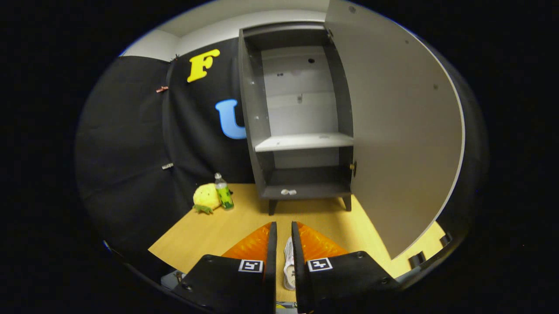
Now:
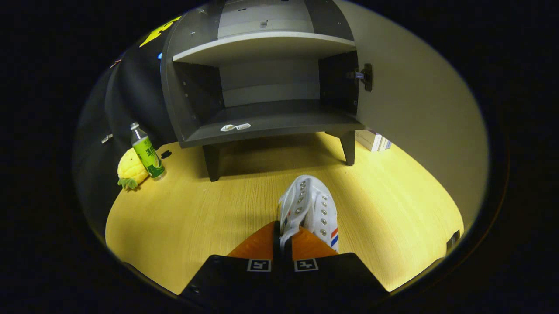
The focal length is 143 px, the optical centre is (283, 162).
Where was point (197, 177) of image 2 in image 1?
[259, 212]
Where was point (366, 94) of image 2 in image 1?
[354, 179]
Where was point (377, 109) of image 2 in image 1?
[355, 187]
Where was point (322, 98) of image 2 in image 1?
[340, 165]
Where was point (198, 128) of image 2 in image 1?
[266, 188]
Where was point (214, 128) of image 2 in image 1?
[276, 190]
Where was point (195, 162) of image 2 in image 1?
[256, 202]
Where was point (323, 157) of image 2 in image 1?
[333, 206]
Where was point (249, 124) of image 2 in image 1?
[295, 191]
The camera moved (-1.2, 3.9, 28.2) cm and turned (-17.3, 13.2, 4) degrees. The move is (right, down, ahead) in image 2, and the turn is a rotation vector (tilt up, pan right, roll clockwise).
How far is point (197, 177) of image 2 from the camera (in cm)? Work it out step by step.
In image 1: (259, 212)
Lens distortion: too large to triangulate
Depth by eye: about 30.8 cm
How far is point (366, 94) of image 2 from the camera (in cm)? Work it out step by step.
In image 1: (354, 179)
Lens distortion: too large to triangulate
Depth by eye: about 17.9 cm
